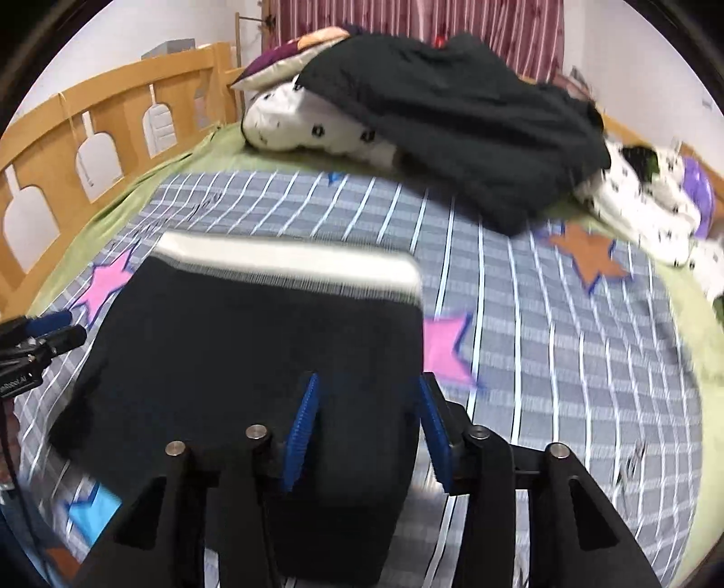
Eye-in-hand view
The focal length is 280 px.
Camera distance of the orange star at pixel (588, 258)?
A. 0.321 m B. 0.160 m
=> A
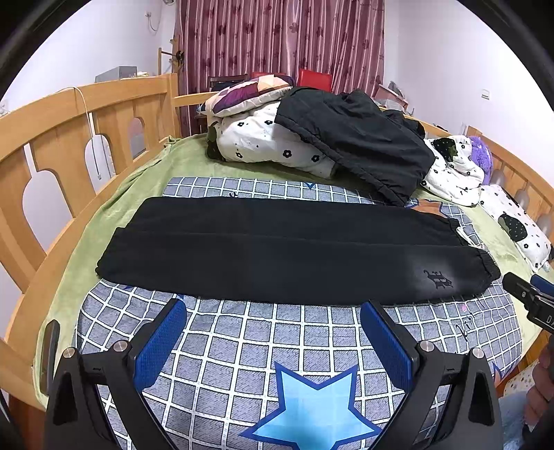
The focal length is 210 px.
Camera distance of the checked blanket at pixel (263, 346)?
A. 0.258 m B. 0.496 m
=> A
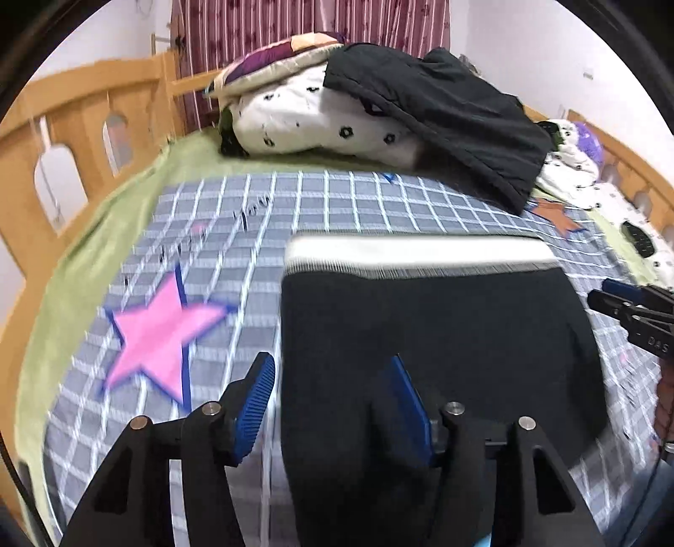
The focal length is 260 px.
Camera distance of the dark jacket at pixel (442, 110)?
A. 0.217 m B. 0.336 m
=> B
